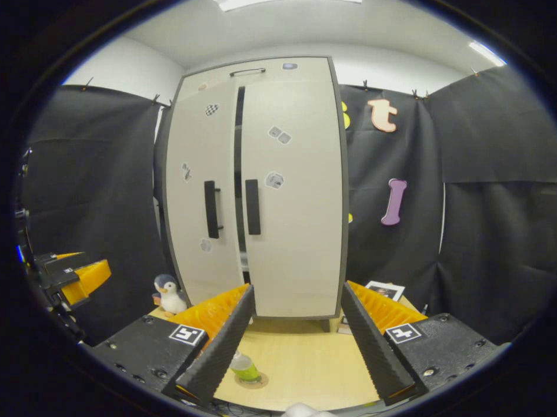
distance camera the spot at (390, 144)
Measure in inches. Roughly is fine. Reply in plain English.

Looking through the camera, the spot at (390, 144) is about 35 inches away.

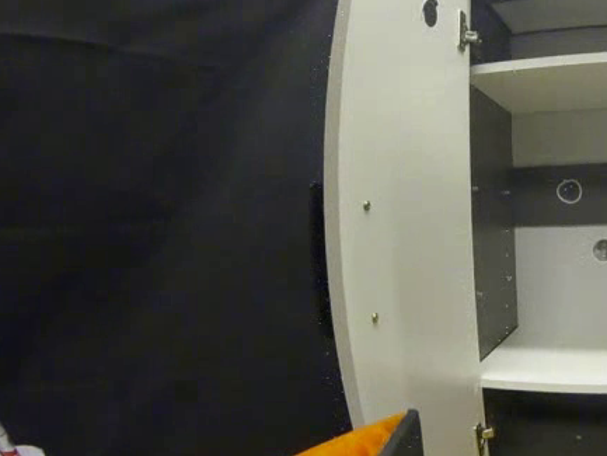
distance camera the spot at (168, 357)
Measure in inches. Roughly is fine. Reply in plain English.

Looking through the camera, the spot at (168, 357) is about 37 inches away.

